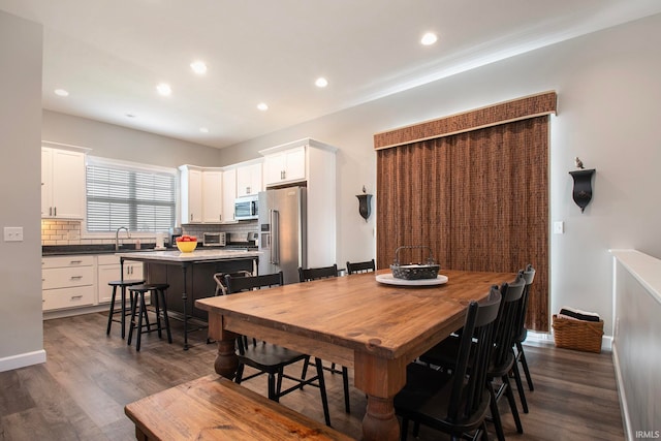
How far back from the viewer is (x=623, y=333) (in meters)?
2.21

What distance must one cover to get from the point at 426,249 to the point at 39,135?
4.07 metres

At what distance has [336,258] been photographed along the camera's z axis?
16.4ft

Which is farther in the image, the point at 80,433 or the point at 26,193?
the point at 26,193

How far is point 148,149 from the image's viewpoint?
20.2ft

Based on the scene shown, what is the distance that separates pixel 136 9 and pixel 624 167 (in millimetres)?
4444

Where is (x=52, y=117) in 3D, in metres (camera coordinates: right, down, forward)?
(-4.25, -1.58, 5.04)

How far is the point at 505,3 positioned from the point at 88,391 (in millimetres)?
4434

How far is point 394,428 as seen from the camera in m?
1.01

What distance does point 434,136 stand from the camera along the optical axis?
3.90 m

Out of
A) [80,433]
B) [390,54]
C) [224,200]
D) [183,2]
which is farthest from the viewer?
[224,200]

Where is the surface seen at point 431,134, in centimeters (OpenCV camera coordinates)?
(120, -102, 393)

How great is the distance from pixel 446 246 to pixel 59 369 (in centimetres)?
388

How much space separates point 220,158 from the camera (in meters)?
7.38

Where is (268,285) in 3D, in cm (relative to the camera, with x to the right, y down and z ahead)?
(-41, 43, 218)

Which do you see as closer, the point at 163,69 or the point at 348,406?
the point at 348,406

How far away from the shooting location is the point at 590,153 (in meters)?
3.08

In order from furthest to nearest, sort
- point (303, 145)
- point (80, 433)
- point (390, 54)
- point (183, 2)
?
point (303, 145)
point (390, 54)
point (183, 2)
point (80, 433)

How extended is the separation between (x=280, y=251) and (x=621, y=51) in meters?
4.32

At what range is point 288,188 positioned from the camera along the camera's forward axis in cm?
482

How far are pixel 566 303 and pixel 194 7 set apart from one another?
431 cm

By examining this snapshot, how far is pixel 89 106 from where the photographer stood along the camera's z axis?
4.89 m
